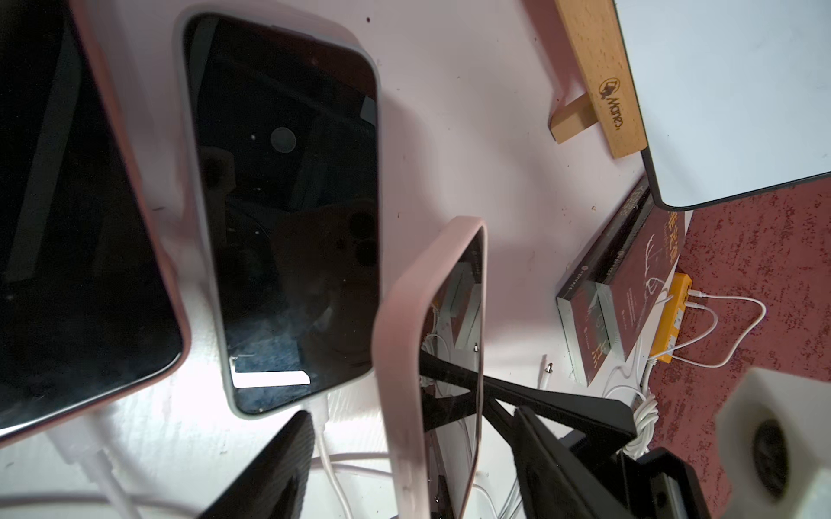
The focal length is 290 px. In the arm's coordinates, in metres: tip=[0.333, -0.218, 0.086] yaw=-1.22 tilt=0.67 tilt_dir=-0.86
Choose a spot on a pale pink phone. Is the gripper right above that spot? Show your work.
Pale pink phone: pixel (446, 274)
Going straight down, the gripper lands at: (333, 336)
Offset right in the image: about 0.007 m
Offset up in the image: about 0.049 m
Image right, in the arm's axes = (cos(yaw), sin(yaw)) = (cos(-1.22), sin(-1.22)) = (0.344, -0.939)
Image up, in the arm's axes = (-sin(yaw), cos(yaw)) = (0.939, 0.344)
Move = offset right * image right + offset up * image up = 0.007 * (0.344, -0.939) + 0.049 * (0.939, 0.344) = (0.048, 0.010) m
Target = tip + move = (0.333, -0.218) + (0.048, 0.010) = (0.381, -0.208) m
Length of the move = sqrt(0.048^2 + 0.010^2) = 0.049 m
Lined up (within 0.02 m)? 0.049 >= 0.02, so no
